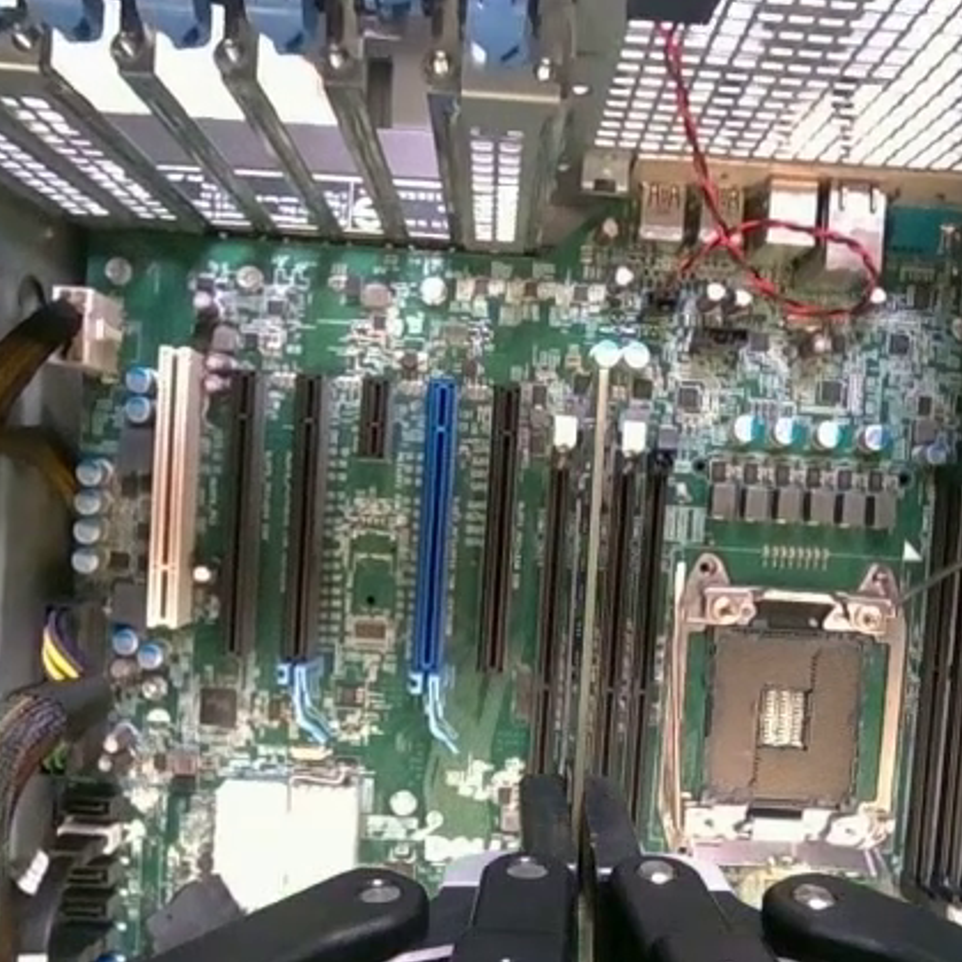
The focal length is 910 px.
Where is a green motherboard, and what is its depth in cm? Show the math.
Location: (515, 522)
Edge pixels: (83, 594), (928, 565)
Apparent size = √((928 − 83)² + (594 − 565)²) = 845 px
Physical size ≈ 27.1 cm
Depth = focal length × physical size ÷ apparent size = 910 × 27.1 ÷ 845 = 29.2 cm
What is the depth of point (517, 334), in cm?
28.6
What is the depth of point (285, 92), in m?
0.189
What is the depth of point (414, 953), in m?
0.099
